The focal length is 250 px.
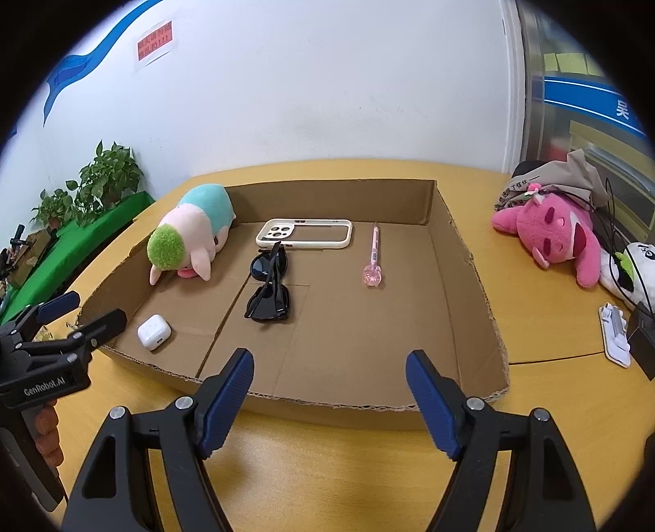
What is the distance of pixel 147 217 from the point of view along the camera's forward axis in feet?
2.017

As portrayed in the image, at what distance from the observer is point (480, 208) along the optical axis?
46.0 cm

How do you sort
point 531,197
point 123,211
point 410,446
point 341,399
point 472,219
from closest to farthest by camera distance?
point 410,446 → point 341,399 → point 531,197 → point 472,219 → point 123,211

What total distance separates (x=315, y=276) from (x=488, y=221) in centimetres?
36.6

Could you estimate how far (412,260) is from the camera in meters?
0.325

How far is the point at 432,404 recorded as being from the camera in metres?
0.080

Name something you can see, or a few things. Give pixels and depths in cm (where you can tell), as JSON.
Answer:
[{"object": "green-headed plush toy", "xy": [188, 237], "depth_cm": 28.9}, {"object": "shallow cardboard tray", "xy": [463, 262], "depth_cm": 21.8}, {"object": "white earbud case", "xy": [154, 332], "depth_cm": 23.4}, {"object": "white holder", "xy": [614, 334]}, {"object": "pink plush", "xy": [553, 233]}, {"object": "white phone case", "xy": [305, 233], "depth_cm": 39.3}]

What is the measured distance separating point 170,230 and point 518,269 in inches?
19.42

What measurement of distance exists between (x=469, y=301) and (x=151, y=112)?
1.305m

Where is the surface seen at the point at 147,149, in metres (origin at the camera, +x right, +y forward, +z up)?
(-0.864, 0.841, 0.629)

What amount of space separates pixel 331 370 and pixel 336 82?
84.8 cm

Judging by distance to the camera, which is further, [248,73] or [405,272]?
[248,73]

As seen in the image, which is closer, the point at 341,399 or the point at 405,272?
the point at 341,399

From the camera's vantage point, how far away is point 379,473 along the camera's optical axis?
14.6 cm

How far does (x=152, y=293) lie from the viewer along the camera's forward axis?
0.318 metres

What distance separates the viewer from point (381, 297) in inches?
11.03

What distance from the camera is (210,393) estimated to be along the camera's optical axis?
0.252ft

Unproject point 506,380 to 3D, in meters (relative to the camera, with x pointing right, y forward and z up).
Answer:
(0.108, 0.116, -0.060)
